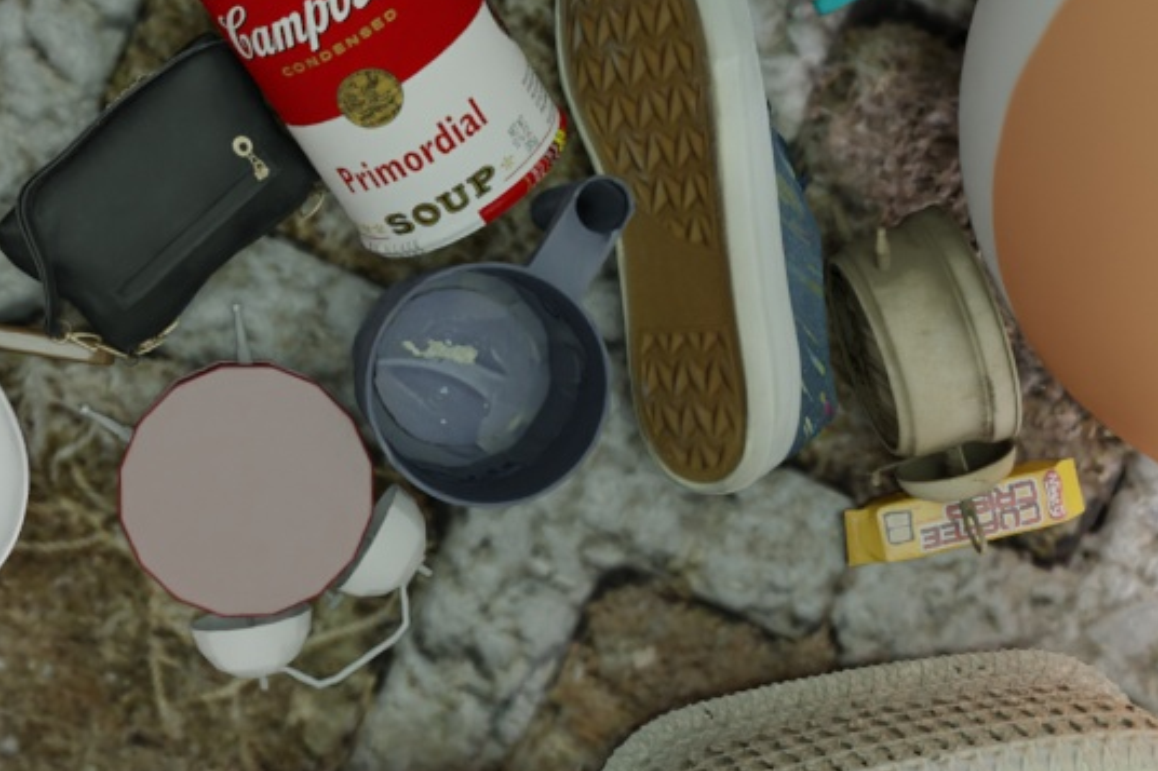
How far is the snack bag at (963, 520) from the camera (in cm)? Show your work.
Edge pixels: (845, 544), (1081, 486)
True size ≈ 9.7 cm
Size in the image = √((1081 − 845)² + (544 − 486)²) = 243 px
Focal length ≈ 1980 px
Distance = focal length × true size / size in the image = 1980 × 9.7 / 243 = 79.0 cm
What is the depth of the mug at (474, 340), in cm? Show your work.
Edge pixels: (539, 193), (536, 494)
True size ≈ 10.9 cm
Size in the image = √((539 − 536)² + (494 − 193)²) = 301 px
Distance = focal length × true size / size in the image = 1980 × 10.9 / 301 = 71.7 cm
